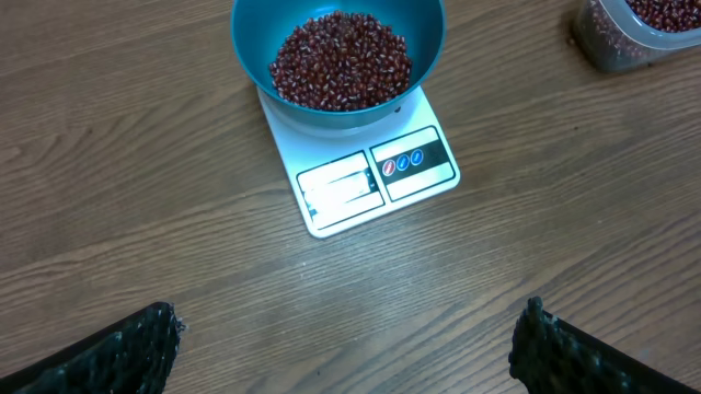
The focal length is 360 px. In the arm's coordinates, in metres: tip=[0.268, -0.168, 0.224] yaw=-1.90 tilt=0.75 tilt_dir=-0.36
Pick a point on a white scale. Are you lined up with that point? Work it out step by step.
White scale: pixel (364, 171)
Where the gripper would land if it went straight down: (341, 310)
Gap right in the image ≈ 0.018 m
Gap up in the image ≈ 0.123 m
Image right, in the arm's axes = (cos(yaw), sin(yaw)) = (cos(-1.90), sin(-1.90)) = (-0.323, -0.946)
Image up, in the arm's axes = (-sin(yaw), cos(yaw)) = (0.946, -0.323)
Move = gap right × image right + gap up × image up = 0.018 × (-0.323, -0.946) + 0.123 × (0.946, -0.323) = (0.111, -0.057) m
Target = tip + move = (0.268, -0.168) + (0.111, -0.057) = (0.379, -0.225) m
Length of the move = √(0.111² + (-0.057)²) = 0.125 m
Lined up (within 0.02 m)? 0.125 ≥ 0.02, so no
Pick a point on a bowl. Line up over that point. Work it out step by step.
Bowl: pixel (266, 20)
Where the gripper would land if it went straight down: (341, 310)
Gap right in the image ≈ -0.071 m
Gap up in the image ≈ 0.243 m
Image right, in the arm's axes = (cos(yaw), sin(yaw)) = (cos(-1.90), sin(-1.90)) = (-0.323, -0.946)
Image up, in the arm's axes = (-sin(yaw), cos(yaw)) = (0.946, -0.323)
Move = gap right × image right + gap up × image up = -0.071 × (-0.323, -0.946) + 0.243 × (0.946, -0.323) = (0.253, -0.011) m
Target = tip + move = (0.268, -0.168) + (0.253, -0.011) = (0.521, -0.179) m
Length of the move = √(0.253² + (-0.011)²) = 0.253 m
Already lined up (within 0.02 m)? 0.253 ≥ 0.02, so no
